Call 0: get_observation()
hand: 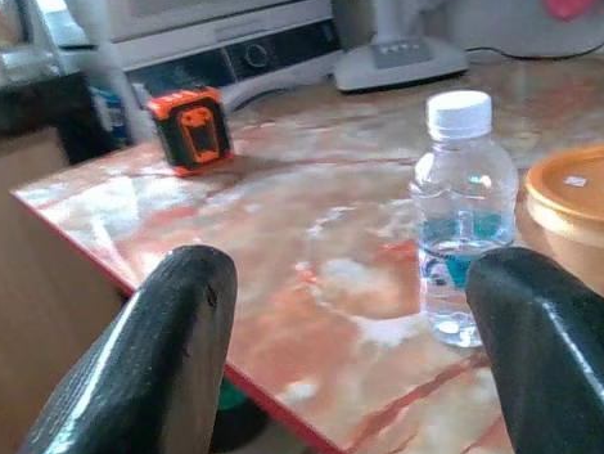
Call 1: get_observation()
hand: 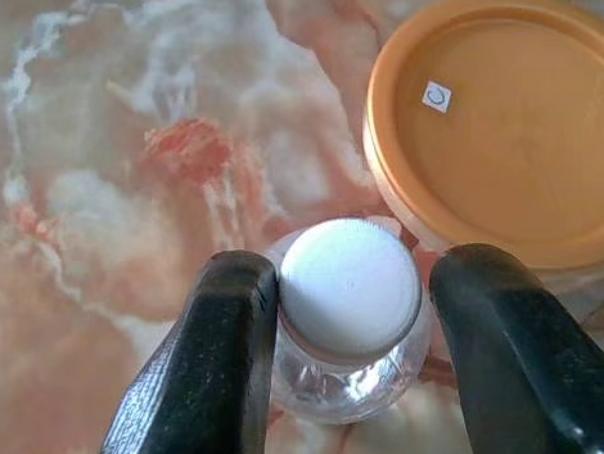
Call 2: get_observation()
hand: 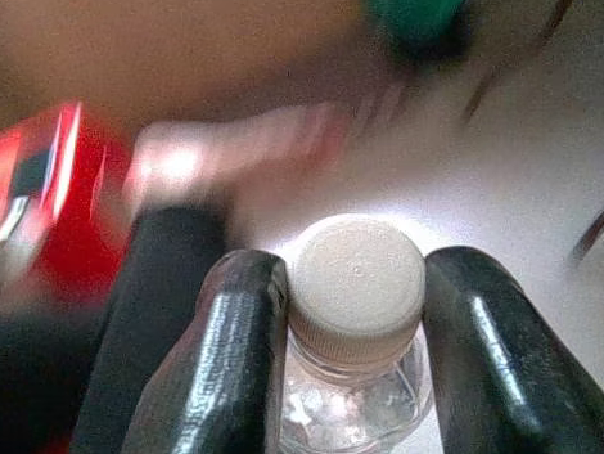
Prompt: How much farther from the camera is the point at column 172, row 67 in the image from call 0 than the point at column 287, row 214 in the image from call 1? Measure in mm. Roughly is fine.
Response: 793

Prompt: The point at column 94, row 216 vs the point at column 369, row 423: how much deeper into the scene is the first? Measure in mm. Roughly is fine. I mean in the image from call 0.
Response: 331

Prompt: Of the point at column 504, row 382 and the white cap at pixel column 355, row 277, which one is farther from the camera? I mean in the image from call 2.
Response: white cap at pixel column 355, row 277

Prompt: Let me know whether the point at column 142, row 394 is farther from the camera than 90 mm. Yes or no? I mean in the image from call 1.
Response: No

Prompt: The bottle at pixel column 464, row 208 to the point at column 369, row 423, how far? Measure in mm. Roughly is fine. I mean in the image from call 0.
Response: 114

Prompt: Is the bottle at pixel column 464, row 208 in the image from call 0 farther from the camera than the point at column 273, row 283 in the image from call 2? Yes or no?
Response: Yes

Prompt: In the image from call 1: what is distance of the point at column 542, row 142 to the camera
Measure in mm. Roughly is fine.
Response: 213

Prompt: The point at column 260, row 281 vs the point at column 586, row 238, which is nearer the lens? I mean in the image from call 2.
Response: point at column 260, row 281

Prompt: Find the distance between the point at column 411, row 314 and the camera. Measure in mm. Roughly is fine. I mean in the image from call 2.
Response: 93

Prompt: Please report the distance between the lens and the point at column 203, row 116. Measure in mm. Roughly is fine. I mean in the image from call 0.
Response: 640

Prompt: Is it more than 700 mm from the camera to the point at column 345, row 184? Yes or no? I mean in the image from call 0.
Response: No

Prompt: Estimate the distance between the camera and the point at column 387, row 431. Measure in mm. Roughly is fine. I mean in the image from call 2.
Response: 124

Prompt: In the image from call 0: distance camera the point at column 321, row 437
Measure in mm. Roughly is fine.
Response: 253

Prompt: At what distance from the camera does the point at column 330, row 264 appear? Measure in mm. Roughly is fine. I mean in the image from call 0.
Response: 395

